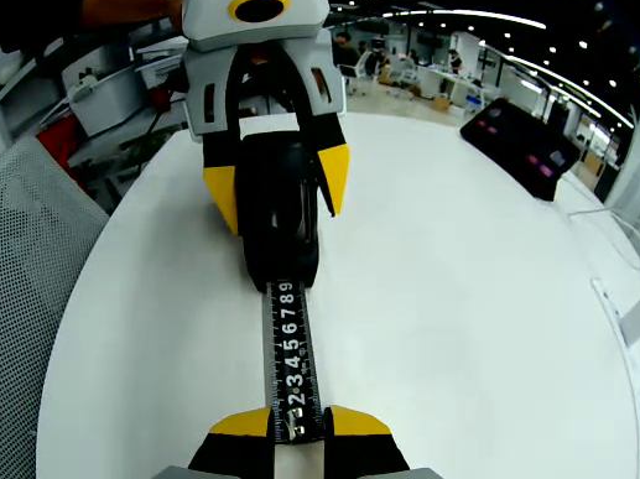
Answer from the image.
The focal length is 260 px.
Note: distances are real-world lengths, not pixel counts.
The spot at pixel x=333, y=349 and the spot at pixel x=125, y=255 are 20.7 cm apart.
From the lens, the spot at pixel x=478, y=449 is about 9.3 cm away.
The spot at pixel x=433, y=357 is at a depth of 14.0 cm.
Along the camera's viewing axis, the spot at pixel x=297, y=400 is 10.6 cm out.
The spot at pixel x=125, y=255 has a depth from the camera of 19.9 cm.
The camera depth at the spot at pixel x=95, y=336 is 13.5 cm.
